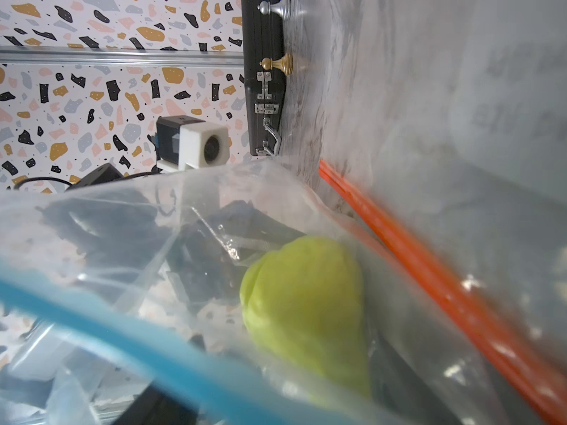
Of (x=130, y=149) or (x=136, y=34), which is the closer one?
(x=136, y=34)

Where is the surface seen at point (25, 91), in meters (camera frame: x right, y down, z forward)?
(-0.769, -0.337, 0.720)

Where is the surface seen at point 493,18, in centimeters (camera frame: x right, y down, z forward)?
(4.3, -3.7, 4.7)

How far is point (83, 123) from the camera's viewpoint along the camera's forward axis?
0.745 metres

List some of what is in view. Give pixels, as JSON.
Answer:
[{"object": "blue zip strip", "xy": [63, 313]}]

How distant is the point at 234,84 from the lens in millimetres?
764

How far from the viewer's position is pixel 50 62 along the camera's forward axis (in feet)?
2.349

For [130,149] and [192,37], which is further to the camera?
[130,149]

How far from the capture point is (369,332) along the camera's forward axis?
0.095 meters

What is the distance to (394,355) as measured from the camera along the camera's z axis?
81 millimetres

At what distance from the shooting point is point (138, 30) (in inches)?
26.10

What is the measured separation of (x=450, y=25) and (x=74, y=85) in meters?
1.004

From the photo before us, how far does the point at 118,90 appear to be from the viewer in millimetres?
741

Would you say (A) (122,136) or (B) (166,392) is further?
(A) (122,136)

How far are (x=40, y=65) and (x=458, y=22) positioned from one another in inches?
42.22

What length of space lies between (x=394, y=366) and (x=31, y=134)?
3.513ft

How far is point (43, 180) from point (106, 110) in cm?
26.9

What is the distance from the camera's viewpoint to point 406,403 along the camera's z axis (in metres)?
0.067
